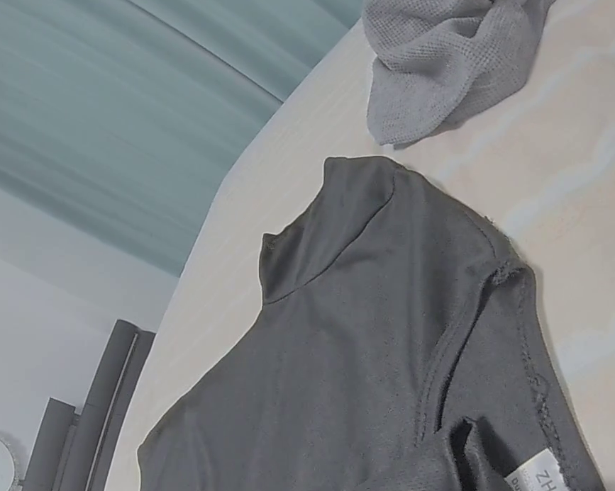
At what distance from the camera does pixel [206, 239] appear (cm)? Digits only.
105.3

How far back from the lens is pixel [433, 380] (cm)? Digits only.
14.6

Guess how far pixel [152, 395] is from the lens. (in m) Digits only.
0.701

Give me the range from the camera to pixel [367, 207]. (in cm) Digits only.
26.7

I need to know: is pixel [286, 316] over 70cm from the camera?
no

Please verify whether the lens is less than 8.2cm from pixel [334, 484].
no

